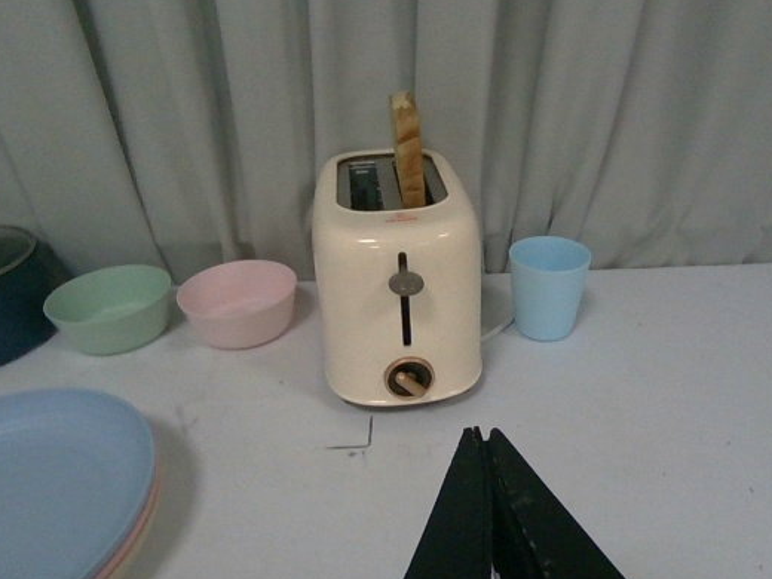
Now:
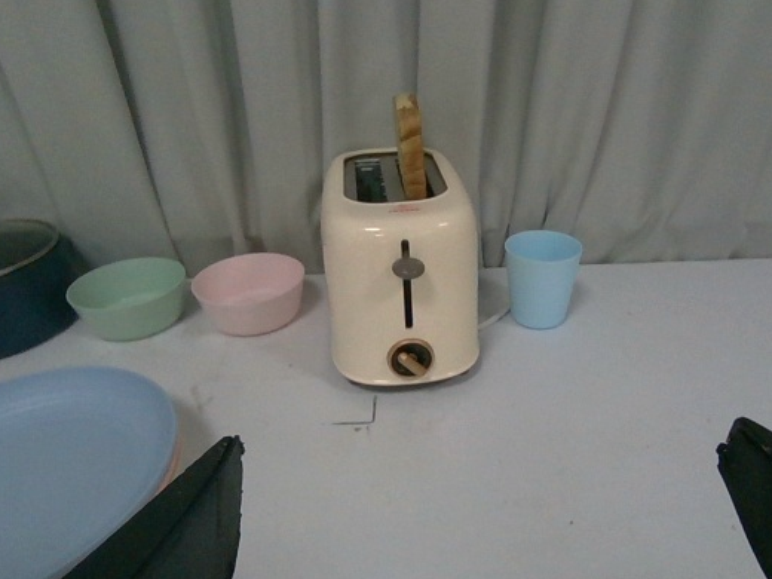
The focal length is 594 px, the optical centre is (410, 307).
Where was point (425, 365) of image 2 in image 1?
[424, 385]
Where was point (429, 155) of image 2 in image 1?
[428, 157]
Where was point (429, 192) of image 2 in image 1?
[428, 198]
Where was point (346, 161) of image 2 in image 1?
[340, 163]
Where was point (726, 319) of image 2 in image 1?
[743, 330]
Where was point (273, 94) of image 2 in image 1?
[262, 92]
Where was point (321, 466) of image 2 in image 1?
[312, 497]
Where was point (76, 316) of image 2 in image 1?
[54, 330]
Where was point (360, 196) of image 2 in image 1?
[354, 203]
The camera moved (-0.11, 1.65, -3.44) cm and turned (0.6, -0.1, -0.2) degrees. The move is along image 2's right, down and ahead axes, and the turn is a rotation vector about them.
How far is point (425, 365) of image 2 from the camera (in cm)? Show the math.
In image 1: (424, 385)
Lens distortion: small
Without the rotation = (424, 385) rotated by (-0.6, 0.1, 0.2) degrees = (425, 391)
Shift in y = 391 - 365 = 26 px
Pixels from centre = 391 - 307 = 84 px
Depth = (focal length * move down - pixels from centre * move ahead) / shift = (594 * 1.65 - 84 * (-3.44)) / 26 = (980.1 - (-288.96)) / 26 = 1269.06 / 26 = 48.8 cm
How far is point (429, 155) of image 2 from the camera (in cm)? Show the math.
In image 1: (428, 157)
Lens distortion: small
Without the rotation = (428, 157) rotated by (-0.6, 0.1, 0.2) degrees = (430, 164)
Shift in y = 164 - 155 = 9 px, too small to triangulate
Estimated depth: about 59.6 cm
